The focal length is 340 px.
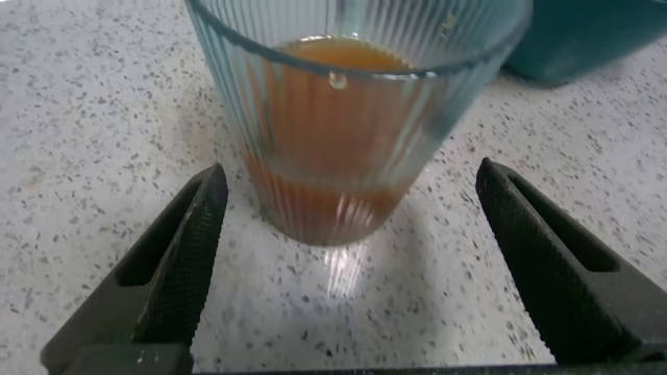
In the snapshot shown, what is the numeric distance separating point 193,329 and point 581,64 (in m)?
0.230

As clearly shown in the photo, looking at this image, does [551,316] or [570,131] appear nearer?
[551,316]

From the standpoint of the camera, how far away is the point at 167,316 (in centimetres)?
7.5

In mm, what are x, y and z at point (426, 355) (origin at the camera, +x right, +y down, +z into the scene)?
(40, 68, 134)

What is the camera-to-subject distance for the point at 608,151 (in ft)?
0.639

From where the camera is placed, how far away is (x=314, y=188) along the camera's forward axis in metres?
0.100

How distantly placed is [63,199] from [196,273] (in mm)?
107

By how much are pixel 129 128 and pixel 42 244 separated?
0.219 ft

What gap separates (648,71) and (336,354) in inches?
11.28

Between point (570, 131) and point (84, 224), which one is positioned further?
point (570, 131)

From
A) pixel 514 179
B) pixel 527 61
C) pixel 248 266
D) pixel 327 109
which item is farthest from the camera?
pixel 527 61

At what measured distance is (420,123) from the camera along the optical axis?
0.244ft

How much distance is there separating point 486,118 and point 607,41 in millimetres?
65

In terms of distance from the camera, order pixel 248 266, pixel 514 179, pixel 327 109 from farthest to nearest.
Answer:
pixel 248 266
pixel 514 179
pixel 327 109

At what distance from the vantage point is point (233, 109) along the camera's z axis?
8.7 cm

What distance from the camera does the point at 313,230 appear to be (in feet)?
0.439

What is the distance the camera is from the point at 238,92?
7.6 centimetres

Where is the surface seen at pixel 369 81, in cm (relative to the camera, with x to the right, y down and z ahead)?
(0.8, -1.9, 6.0)

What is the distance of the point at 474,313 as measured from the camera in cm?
14.3

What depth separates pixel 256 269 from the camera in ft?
0.477

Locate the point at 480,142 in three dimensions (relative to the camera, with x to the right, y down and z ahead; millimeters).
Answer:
(87, -25, 190)

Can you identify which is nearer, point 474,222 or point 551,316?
point 551,316

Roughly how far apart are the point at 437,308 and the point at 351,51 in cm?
11.2
